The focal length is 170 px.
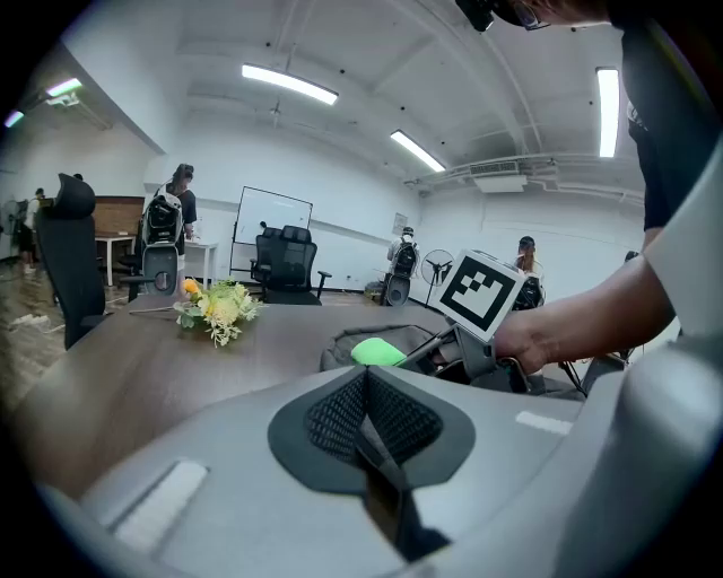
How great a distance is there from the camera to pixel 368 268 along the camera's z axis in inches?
158.81

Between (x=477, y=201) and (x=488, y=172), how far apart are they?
1.017m

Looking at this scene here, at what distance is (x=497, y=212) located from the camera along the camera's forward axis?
2.737 m

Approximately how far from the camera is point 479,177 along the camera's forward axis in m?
2.394

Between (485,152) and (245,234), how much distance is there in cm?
439.3

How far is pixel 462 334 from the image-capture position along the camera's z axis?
0.461 ft

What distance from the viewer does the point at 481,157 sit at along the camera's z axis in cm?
241.6

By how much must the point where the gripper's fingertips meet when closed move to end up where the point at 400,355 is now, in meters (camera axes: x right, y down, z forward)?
(0.047, 0.052, 0.125)

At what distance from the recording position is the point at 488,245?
2.891m

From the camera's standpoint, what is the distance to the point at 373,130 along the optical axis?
2.446 m

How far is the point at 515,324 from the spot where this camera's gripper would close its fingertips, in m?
0.144

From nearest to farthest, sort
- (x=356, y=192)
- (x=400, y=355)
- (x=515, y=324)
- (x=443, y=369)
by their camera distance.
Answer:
(x=515, y=324), (x=443, y=369), (x=400, y=355), (x=356, y=192)

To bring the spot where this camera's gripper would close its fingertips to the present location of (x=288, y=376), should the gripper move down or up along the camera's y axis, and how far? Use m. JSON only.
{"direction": "down", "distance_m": 0.101}

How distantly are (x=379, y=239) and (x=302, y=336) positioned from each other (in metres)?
3.824

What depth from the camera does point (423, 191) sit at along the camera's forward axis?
4160 mm

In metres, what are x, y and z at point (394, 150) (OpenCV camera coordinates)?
(0.648, -2.719, 2.936)

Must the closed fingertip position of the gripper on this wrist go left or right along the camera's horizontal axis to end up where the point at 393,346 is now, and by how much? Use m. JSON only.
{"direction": "right", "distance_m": 0.059}

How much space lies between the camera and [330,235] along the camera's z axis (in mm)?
3336

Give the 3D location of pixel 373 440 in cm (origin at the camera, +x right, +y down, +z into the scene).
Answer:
(0.9, 13.3, 11.3)

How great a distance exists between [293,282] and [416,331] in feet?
5.245

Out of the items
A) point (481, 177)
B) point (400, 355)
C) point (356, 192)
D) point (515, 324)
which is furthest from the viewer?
point (356, 192)

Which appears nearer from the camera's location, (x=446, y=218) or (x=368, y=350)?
(x=368, y=350)

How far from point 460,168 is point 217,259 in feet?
15.592

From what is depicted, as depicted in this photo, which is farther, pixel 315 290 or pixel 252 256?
pixel 315 290

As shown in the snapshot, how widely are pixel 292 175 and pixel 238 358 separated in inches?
129.91

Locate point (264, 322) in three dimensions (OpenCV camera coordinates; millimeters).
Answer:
(-256, 102, 402)

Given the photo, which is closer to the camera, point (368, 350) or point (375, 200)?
point (368, 350)
